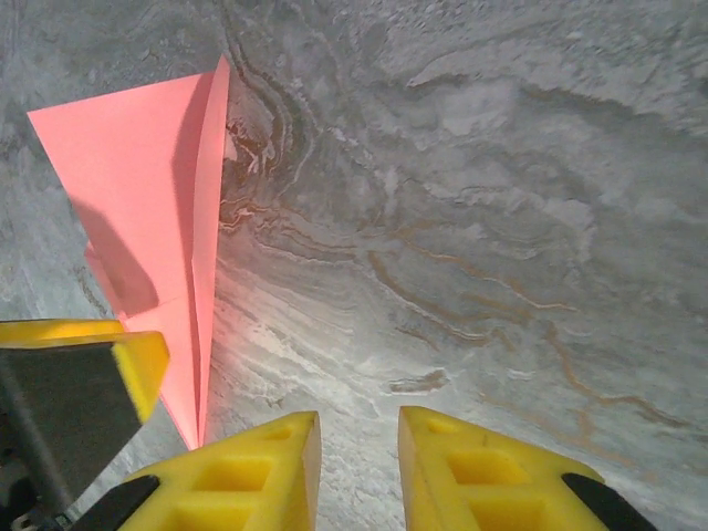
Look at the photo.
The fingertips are 5.8 centimetres off the table.
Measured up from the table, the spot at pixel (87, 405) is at 7.4 centimetres.
